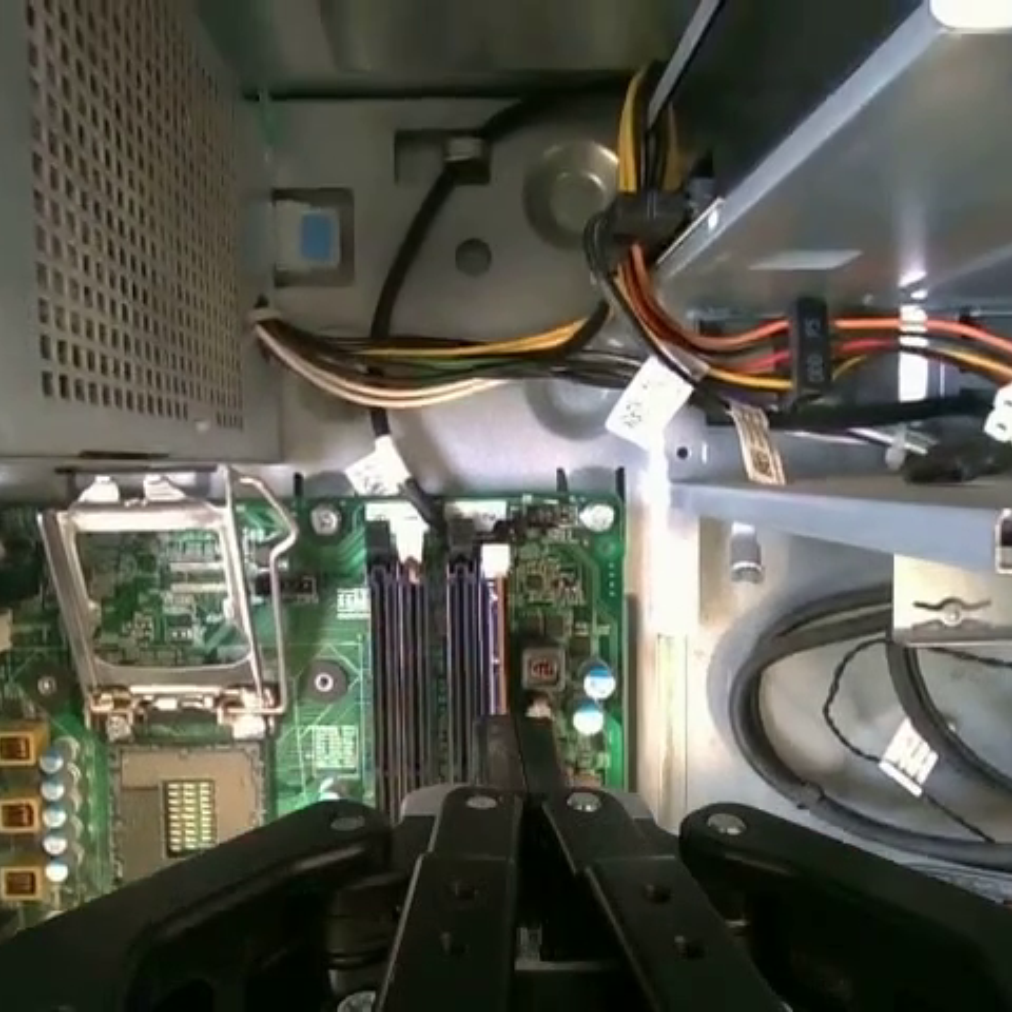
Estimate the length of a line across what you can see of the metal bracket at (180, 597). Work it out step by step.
True size ≈ 5.3 cm
Endpoints: (62, 608), (278, 589)
Size in pixels = √((278 - 62)² + (608 - 589)²) = 217 px
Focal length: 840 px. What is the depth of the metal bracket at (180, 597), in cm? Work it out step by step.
Depth = focal length × true size / size in pixels = 840 × 5.3 / 217 = 20.5 cm
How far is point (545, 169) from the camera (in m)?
0.225
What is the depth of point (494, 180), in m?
0.225
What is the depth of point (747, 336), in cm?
19.4
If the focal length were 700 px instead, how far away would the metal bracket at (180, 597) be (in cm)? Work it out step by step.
Depth = focal length × true size / size in pixels = 700 × 5.3 / 217 = 17.1 cm
